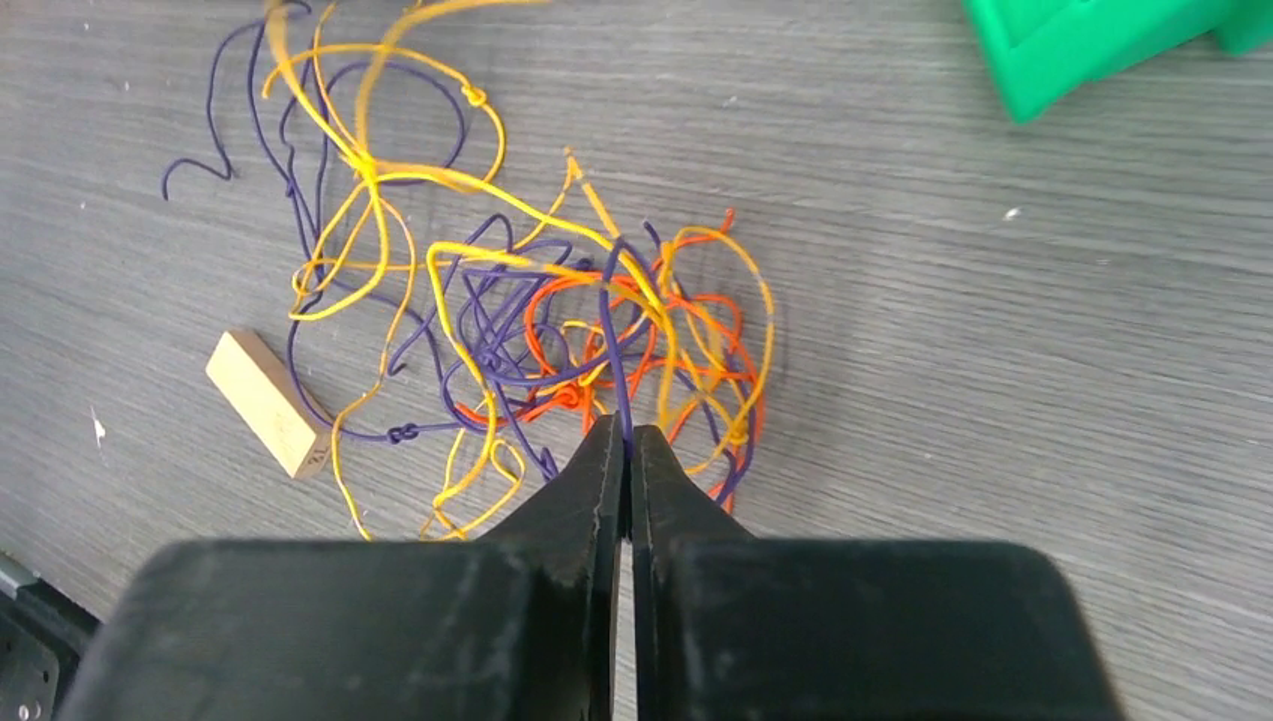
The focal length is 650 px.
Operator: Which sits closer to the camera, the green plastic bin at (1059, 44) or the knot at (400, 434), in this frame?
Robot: the green plastic bin
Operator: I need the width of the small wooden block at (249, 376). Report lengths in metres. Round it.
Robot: about 0.03 metres
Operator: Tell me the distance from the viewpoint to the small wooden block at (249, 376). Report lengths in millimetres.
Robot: about 287 millimetres
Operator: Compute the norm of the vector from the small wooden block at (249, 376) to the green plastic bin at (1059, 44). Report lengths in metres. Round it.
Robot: about 0.31 metres
